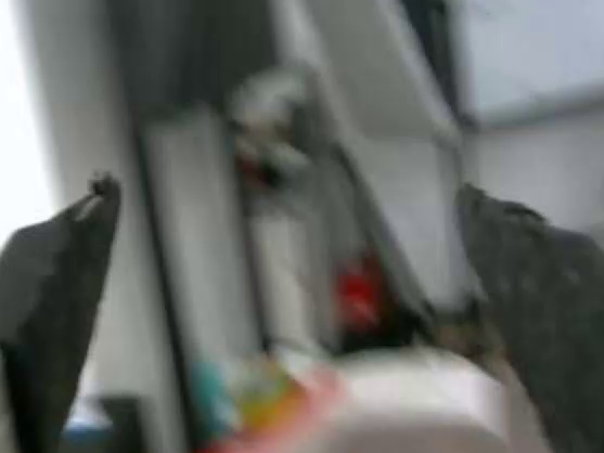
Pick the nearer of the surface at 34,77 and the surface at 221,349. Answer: surface at 34,77
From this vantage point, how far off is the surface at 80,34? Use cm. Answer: 82
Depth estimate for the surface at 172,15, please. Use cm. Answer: 87
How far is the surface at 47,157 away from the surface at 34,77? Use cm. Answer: 9
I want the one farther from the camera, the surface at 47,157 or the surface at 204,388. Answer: surface at 204,388
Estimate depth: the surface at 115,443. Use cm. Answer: 75
